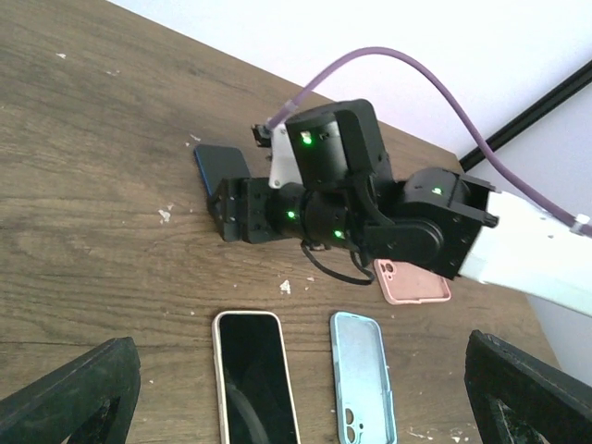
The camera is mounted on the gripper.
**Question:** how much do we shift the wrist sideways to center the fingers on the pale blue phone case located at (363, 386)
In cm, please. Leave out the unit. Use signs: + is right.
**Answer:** +7.4

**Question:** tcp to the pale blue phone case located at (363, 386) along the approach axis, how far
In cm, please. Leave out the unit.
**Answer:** 23.3

